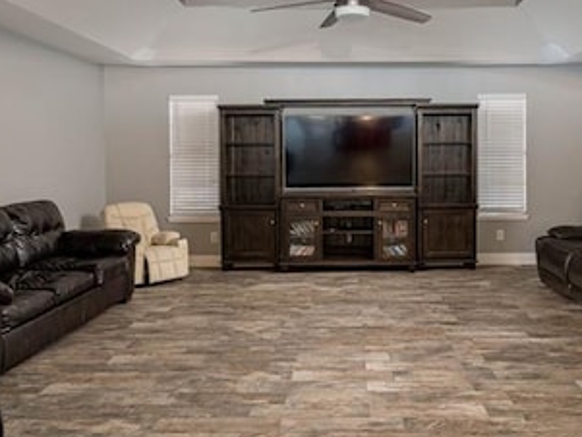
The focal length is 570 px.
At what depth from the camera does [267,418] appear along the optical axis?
3.31 meters

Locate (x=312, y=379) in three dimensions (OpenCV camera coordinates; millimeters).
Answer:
(159, 1042, 3827)

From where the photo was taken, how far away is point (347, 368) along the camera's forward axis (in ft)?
13.1

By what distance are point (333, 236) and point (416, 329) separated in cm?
268

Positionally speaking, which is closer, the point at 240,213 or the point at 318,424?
the point at 318,424

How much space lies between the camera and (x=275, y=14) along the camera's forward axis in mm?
6538

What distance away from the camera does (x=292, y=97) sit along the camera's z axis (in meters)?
7.52

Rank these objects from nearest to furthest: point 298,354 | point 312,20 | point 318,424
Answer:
point 318,424, point 298,354, point 312,20

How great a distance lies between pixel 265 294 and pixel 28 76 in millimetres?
3305

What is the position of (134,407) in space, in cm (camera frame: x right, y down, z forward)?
(-89, 108, 356)

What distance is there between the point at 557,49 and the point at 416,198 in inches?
100

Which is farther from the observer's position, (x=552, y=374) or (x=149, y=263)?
(x=149, y=263)

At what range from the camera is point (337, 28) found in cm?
676

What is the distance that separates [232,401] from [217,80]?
5086mm

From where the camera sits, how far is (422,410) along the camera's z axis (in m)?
3.29

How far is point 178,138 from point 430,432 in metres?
5.70

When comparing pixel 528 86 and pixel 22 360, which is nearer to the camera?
pixel 22 360

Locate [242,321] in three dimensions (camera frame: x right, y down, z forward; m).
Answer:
(-0.40, 0.90, 5.22)

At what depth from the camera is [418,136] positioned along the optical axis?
707 centimetres

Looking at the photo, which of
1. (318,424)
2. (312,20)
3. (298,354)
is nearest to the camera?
(318,424)

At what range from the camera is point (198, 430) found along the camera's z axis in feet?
10.6

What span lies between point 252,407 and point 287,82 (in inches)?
197

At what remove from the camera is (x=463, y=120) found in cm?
711
